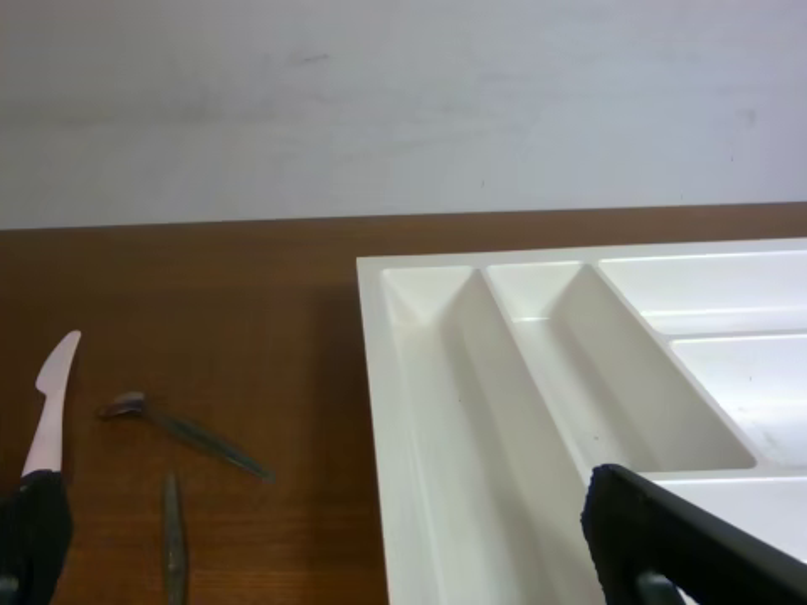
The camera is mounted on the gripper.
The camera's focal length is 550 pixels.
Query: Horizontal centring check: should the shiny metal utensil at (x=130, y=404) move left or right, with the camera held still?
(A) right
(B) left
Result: (A) right
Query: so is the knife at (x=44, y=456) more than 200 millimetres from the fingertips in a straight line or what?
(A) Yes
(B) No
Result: (A) Yes
